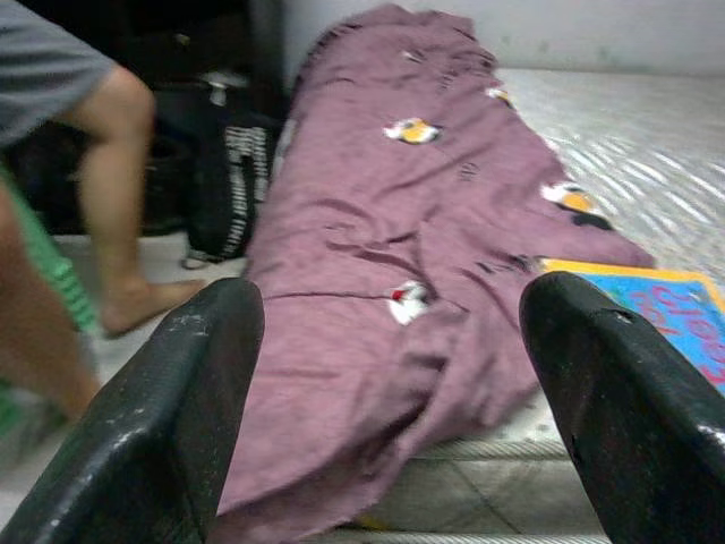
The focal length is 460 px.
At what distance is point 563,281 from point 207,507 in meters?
0.073

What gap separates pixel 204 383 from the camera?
2.63 inches

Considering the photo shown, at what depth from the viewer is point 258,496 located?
29.2 centimetres

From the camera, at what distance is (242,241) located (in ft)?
3.936

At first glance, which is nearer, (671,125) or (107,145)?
(107,145)

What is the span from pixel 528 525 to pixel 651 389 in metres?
0.340

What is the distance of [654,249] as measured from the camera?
1.886ft

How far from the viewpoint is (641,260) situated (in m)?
0.477

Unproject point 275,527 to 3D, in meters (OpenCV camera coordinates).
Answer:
(-0.059, 0.168, 0.305)

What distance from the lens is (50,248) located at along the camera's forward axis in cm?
88.3

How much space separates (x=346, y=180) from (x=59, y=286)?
0.634 meters

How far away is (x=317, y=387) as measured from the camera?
337mm

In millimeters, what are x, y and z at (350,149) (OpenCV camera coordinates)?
(-24, -203, 769)

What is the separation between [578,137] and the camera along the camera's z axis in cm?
90.2

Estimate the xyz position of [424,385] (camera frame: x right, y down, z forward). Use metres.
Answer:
(0.037, 0.073, 0.295)

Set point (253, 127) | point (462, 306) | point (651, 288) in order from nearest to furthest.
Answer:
point (462, 306) → point (651, 288) → point (253, 127)

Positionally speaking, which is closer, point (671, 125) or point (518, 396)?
point (518, 396)

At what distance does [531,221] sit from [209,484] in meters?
0.561

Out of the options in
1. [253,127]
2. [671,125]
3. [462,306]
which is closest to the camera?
[462,306]

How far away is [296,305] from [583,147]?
0.689 metres

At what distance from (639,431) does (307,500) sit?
0.925ft

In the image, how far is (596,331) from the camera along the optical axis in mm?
72

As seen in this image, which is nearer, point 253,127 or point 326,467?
point 326,467
